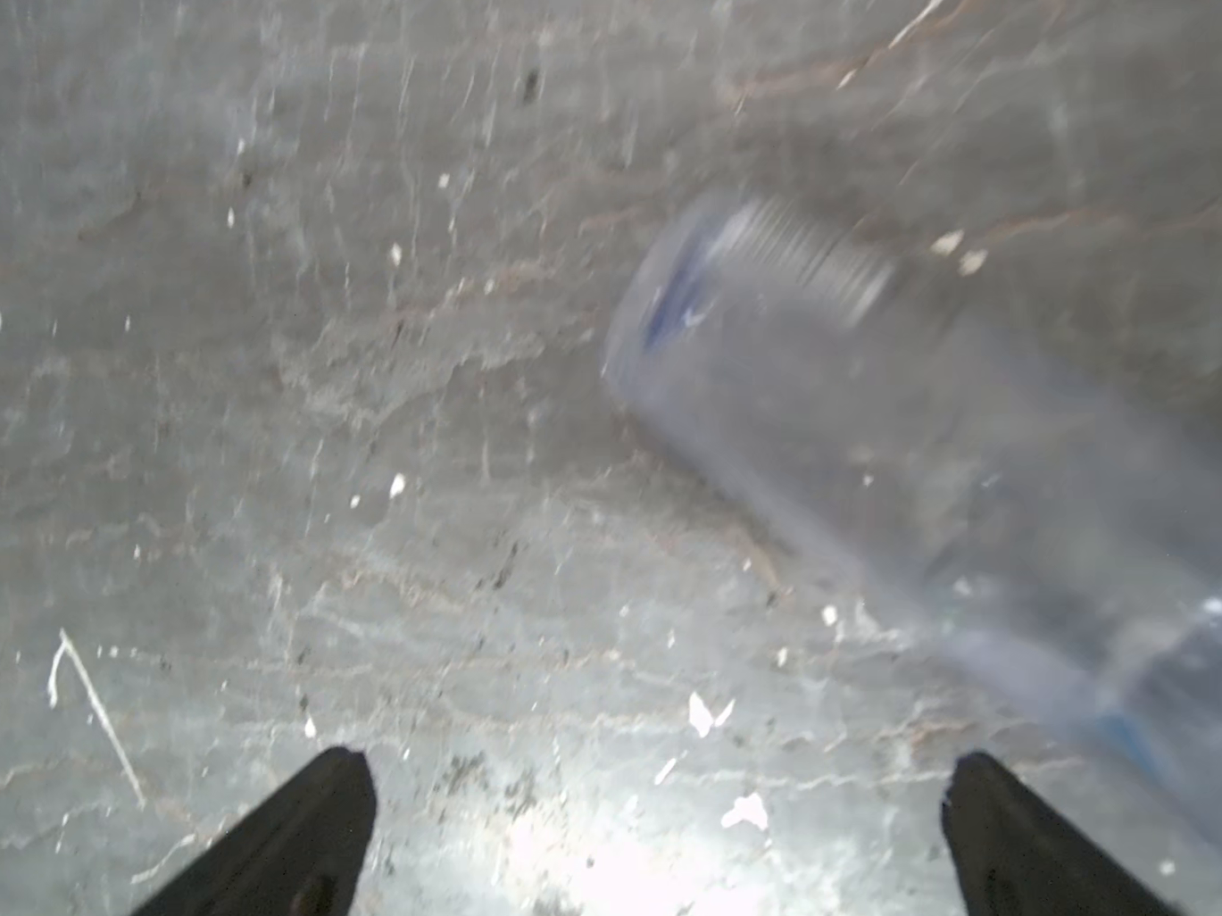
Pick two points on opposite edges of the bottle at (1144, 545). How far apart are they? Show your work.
True size ≈ 6.9 cm
Edges: (1024, 712), (1216, 448)
Apparent size = √((1216 - 1024)² + (712 - 448)²) = 326 px
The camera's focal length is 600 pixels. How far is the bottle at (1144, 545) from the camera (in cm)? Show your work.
Distance from the camera = focal length · true size / apparent size = 600 · 6.9 / 326 = 12.7 cm
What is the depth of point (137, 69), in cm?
23.0
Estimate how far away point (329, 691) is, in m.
0.19
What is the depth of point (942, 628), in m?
0.14
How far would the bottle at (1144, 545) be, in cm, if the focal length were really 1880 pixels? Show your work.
Distance from the camera = focal length · true size / apparent size = 1880 · 6.9 / 326 = 39.8 cm
